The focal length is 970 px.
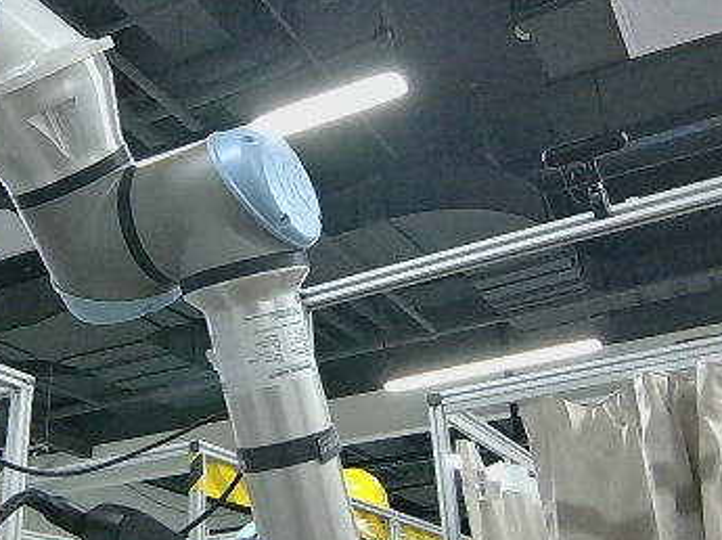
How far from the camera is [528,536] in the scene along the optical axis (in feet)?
7.507

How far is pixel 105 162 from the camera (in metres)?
0.838

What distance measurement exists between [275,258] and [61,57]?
246 millimetres

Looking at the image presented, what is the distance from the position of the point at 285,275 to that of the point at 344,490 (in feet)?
0.615

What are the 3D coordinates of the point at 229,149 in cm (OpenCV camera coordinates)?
(-11.3, -10.3, 81.8)

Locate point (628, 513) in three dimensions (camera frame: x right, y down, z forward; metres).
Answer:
(0.503, 0.461, 1.897)

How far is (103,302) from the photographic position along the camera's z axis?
868mm

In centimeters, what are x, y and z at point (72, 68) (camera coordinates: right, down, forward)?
(-24.4, -17.1, 79.7)

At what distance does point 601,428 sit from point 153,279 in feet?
4.428

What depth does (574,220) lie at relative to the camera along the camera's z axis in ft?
4.867

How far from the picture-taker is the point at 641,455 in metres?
1.919

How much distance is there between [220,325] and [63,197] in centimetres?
17.7

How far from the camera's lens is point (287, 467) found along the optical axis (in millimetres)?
791

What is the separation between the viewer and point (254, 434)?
803 millimetres

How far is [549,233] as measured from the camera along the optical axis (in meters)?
1.489

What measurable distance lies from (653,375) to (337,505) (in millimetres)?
1291

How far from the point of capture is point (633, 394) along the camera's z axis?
197.4 cm
